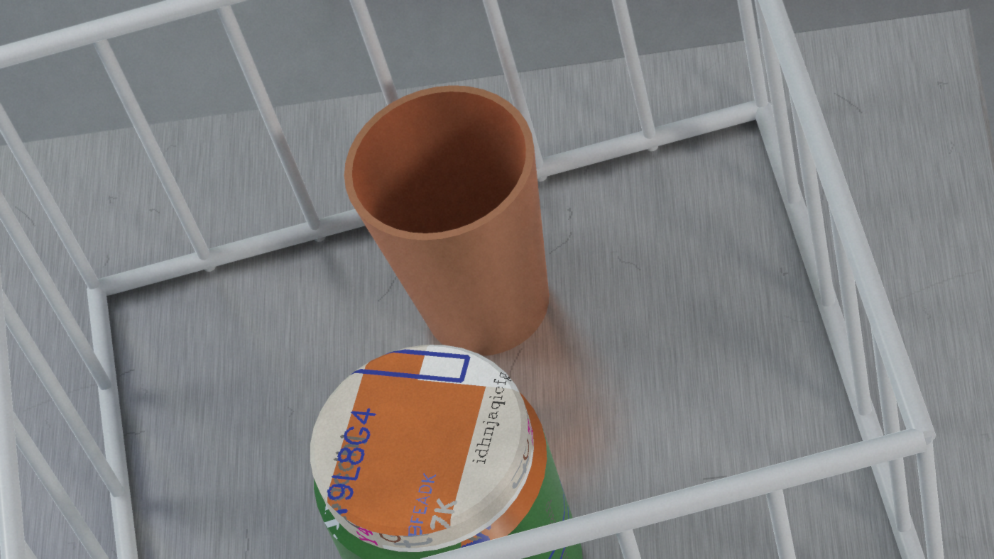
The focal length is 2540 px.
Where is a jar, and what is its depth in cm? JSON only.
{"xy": [432, 458], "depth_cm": 85.1}
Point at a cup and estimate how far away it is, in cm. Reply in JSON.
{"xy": [452, 185], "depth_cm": 99.1}
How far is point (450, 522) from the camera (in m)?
0.837
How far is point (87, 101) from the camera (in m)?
1.987
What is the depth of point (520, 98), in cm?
99.8
